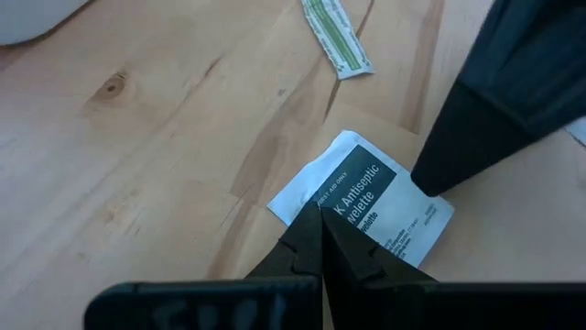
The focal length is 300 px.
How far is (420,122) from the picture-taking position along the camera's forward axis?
0.117m

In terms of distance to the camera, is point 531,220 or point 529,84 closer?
point 529,84

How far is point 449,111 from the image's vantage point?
90 mm

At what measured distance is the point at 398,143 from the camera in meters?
0.112

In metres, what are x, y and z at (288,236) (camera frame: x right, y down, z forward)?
(-0.002, 0.019, 0.081)

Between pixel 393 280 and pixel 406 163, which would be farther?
pixel 406 163

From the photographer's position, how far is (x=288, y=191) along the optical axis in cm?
10.4

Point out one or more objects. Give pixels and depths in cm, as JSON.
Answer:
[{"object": "antiseptic towelette packet", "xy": [366, 203], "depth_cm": 10.3}]

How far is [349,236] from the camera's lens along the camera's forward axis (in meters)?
0.081

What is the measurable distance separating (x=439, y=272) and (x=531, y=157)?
6.1 centimetres

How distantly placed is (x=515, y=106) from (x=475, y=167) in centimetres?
1.9

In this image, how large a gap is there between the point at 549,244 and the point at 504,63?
6.9cm

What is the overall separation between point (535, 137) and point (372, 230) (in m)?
0.052

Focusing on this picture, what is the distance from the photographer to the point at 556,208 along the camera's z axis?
10.7 centimetres

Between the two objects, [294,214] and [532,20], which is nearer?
[532,20]

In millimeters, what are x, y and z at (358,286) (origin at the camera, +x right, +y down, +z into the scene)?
(13, 25, 61)

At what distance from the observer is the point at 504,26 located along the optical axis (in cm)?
7.3

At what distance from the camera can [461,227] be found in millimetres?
103
